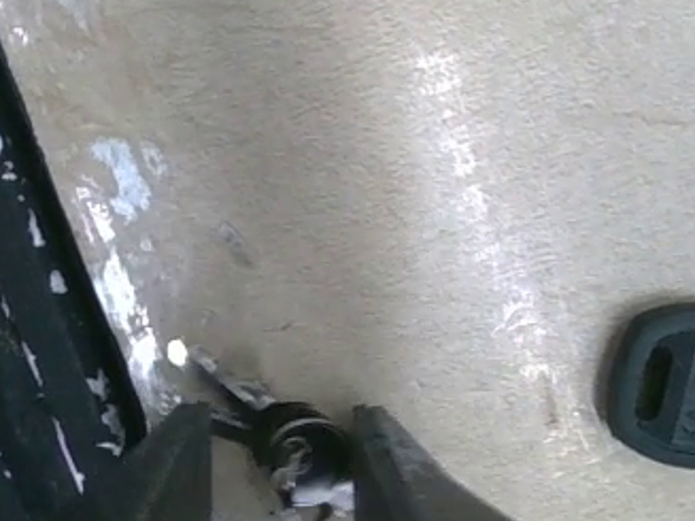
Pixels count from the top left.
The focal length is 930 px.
Depth reading at the spot at (x=587, y=449) (millimeters)? Answer: about 155 mm
Distance of the spot at (x=198, y=135) from the lens (millimeters)? Answer: about 143 mm
What is the depth value of the spot at (x=670, y=88) (millimeters)? Answer: about 144 mm
How far back from the lens is the spot at (x=611, y=271) (millimeters)? Answer: about 150 mm
What is the distance between the camera and the spot at (x=285, y=298) (millimeters)? Answer: about 148 mm
In the actual world, the spot at (x=611, y=271) is how far from the spot at (x=587, y=449) (millimeters)? Answer: about 30 mm
How far away does the spot at (x=73, y=492) sit from the point where this was shot (millimeters)? Answer: about 150 mm
Please tell me the depth of the spot at (x=666, y=130) as seen from the camera. (Unit: millimeters) Answer: about 146 mm
